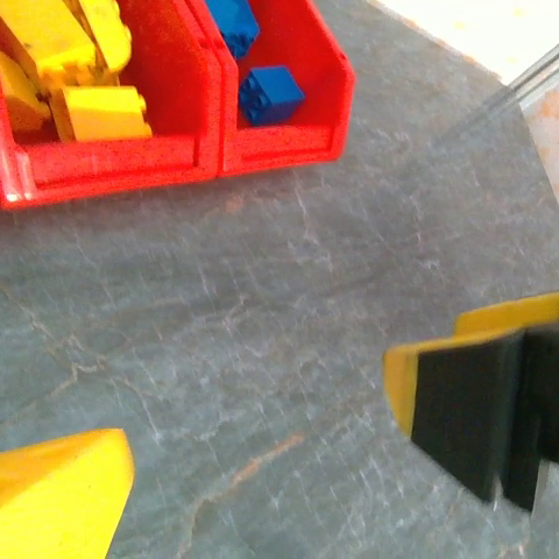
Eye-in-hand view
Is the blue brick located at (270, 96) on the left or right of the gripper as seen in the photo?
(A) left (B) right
(A) left

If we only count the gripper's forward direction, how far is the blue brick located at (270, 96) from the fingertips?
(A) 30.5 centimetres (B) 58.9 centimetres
(A) 30.5 centimetres

